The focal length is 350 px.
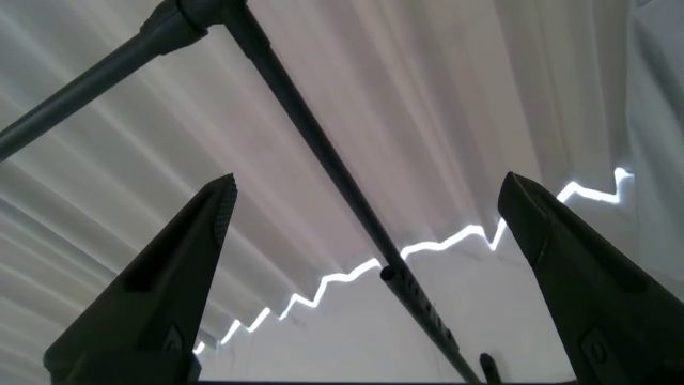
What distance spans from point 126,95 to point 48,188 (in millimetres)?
438

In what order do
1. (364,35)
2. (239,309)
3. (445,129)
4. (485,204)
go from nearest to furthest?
(364,35)
(445,129)
(485,204)
(239,309)

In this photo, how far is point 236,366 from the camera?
1463mm

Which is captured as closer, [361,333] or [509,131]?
[509,131]

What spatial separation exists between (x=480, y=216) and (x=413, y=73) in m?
0.625

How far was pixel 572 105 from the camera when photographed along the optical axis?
1.047 meters

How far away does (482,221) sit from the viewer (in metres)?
1.311

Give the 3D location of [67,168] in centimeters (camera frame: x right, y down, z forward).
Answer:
(-84.6, -7.5, 106.8)

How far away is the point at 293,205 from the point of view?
1268mm

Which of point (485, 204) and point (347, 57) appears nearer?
point (347, 57)

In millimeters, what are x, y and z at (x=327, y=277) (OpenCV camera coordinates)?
(-54, 369, 1514)

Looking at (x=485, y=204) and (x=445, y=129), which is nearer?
(x=445, y=129)

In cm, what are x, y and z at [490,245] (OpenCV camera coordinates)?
(55.7, 19.7, 128.9)

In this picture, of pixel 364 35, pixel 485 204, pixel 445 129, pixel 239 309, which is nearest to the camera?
pixel 364 35

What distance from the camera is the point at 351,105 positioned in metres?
1.030

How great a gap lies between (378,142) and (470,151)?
0.308 metres

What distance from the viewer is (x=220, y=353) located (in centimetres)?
155.9

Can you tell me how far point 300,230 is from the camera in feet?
4.406

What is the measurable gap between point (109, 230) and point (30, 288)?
462 millimetres

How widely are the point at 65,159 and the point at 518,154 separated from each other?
1440 millimetres

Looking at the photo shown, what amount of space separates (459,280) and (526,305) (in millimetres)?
234

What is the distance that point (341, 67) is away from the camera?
962 millimetres

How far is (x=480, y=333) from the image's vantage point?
107.6 cm
